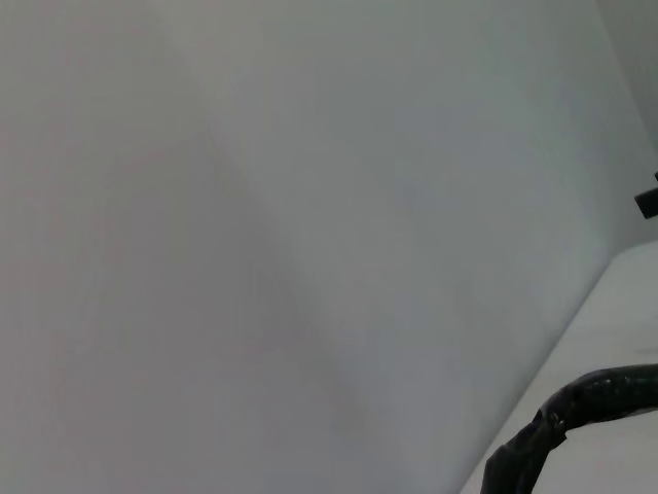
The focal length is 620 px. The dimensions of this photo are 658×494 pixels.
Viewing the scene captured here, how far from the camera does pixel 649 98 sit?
838 millimetres

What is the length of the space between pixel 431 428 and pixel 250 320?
0.19m

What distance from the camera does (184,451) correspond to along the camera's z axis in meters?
0.33

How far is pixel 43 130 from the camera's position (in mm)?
305

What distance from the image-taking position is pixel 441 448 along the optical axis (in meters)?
0.48

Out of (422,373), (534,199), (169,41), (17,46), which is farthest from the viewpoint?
(534,199)

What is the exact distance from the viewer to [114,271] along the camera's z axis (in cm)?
31.8

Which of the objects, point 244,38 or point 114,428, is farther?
point 244,38

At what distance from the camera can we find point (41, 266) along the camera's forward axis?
293 mm

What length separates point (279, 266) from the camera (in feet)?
1.32

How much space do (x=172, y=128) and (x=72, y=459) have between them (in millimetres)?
183

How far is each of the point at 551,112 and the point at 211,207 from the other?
496 mm

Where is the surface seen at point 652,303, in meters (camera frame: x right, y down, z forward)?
(0.321, 0.052, 0.615)

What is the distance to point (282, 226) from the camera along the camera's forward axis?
41.0 cm

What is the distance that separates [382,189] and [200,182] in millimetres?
171

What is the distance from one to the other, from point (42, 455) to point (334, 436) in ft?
0.61

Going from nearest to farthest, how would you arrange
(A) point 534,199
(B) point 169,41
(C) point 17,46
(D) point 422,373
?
(C) point 17,46
(B) point 169,41
(D) point 422,373
(A) point 534,199

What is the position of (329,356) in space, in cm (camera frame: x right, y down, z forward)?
(0.5, 7.1, 41.7)

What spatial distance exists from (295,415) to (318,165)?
0.17 meters

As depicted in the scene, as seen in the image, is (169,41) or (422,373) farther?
(422,373)

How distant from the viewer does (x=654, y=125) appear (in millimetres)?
851

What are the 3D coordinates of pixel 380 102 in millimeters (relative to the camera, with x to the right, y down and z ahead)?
(48, -119, 508)

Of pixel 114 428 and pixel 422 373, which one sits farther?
pixel 422 373
